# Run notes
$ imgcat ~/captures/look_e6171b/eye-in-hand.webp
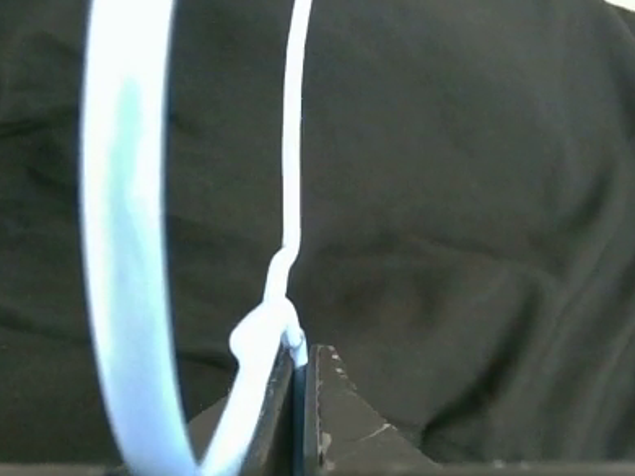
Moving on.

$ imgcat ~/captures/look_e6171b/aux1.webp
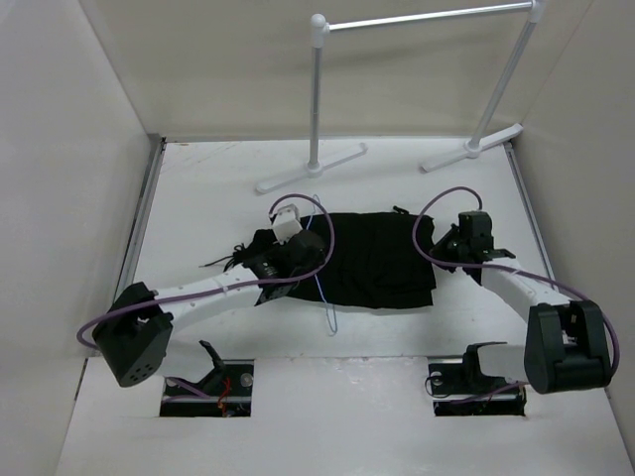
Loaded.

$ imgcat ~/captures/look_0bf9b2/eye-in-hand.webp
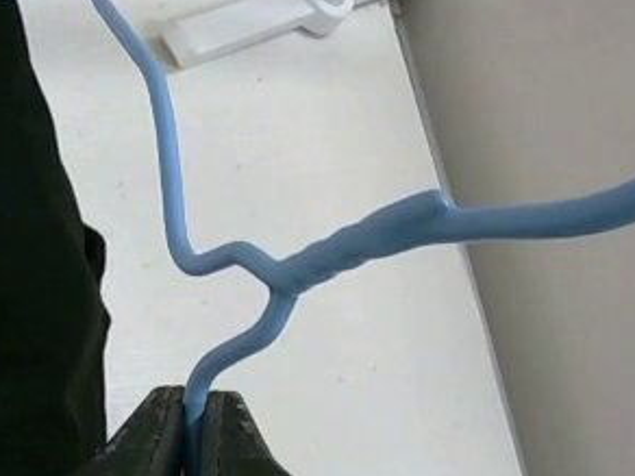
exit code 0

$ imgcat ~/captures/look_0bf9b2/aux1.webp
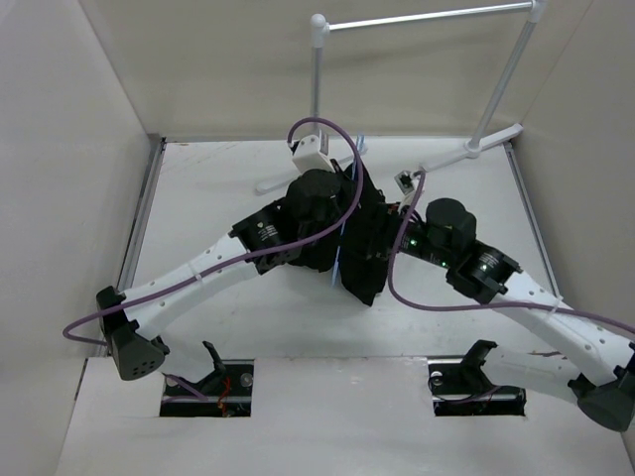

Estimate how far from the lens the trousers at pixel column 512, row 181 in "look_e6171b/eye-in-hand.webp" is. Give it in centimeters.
28.6
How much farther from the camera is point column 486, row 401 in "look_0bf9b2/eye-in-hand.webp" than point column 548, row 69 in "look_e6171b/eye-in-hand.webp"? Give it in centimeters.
43.3
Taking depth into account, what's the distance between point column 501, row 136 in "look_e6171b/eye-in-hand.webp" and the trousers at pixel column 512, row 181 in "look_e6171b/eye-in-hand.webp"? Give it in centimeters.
2.1
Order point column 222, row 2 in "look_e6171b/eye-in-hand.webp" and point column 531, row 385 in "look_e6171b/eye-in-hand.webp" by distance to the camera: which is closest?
point column 222, row 2 in "look_e6171b/eye-in-hand.webp"
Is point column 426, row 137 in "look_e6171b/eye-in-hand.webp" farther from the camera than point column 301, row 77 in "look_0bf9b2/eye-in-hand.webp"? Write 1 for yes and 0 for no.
0
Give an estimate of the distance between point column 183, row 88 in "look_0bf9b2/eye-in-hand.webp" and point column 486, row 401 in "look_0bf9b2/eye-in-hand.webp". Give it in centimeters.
35.9
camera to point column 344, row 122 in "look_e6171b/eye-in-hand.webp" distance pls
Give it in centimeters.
25.6
